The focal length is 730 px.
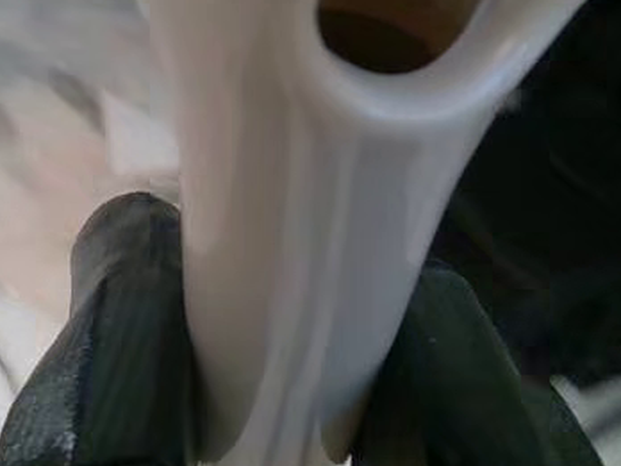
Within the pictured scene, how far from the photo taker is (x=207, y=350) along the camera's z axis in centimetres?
6.9

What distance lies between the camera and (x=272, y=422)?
0.243 feet

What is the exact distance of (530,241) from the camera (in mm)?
962

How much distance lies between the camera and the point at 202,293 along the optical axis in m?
0.065

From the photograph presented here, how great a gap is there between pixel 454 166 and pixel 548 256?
0.934 metres

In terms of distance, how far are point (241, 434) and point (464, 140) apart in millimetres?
38

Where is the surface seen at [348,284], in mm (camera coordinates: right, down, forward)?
(3, 4, 61)

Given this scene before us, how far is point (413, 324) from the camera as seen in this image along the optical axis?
0.247ft

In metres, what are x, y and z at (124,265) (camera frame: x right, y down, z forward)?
(-0.020, 0.003, 0.076)

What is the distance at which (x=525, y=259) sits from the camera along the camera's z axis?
0.936 m

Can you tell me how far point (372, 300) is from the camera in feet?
0.209

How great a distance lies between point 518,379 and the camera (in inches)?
2.76

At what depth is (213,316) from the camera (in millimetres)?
66

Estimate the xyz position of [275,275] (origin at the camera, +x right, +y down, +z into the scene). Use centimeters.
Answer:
(-0.3, 0.3, 6.0)
